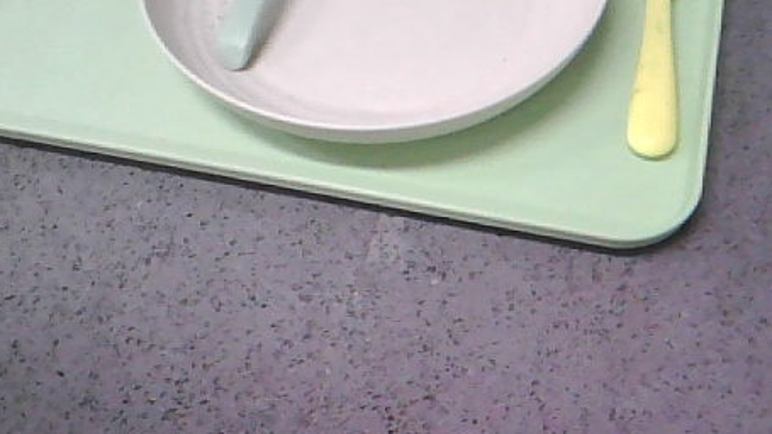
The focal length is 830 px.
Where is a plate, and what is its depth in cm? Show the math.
Pixel: (411, 34)
Endpoints: (156, 37), (586, 37)
Apparent size = 586 − 156 = 430 px
True size ≈ 19.3 cm
Distance from the camera = focal length × true size ÷ apparent size = 830 × 19.3 ÷ 430 = 37.3 cm
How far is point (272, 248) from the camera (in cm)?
35.3
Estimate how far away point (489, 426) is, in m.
0.312
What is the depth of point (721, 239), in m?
0.351
